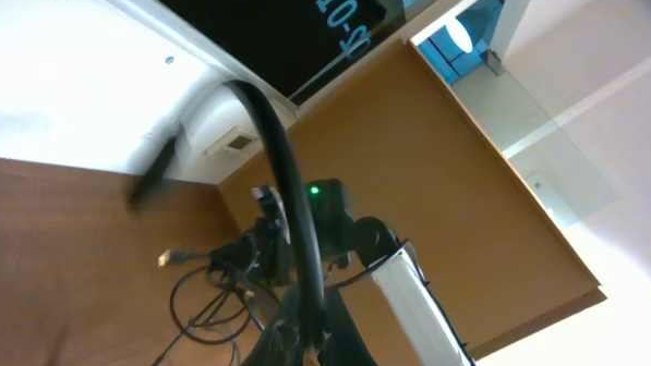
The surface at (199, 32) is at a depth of 71.3 cm.
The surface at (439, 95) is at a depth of 105.4 cm.
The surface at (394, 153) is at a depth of 107.8 cm.
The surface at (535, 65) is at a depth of 176.9 cm.
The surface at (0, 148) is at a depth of 60.3 cm.
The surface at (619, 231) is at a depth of 162.4 cm.
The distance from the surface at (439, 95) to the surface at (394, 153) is 21.6 cm.
